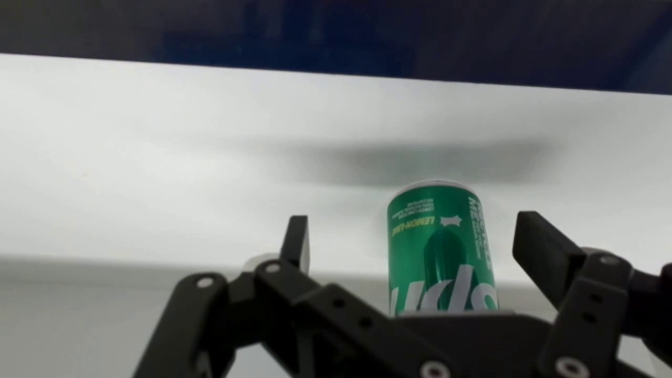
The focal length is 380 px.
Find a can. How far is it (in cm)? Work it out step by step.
Position in the image: (414, 251)
Edge pixels: (388, 249), (488, 243)
Size in the image = sqrt((488 - 388)**2 + (249 - 243)**2) = 100 px
Real size ~ 5.7 cm
Distance = focal length * real size / size in the image = 380 * 5.7 / 100 = 21.7 cm
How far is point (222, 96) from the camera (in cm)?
17.7
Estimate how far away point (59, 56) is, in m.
0.17
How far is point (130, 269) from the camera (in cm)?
36.4
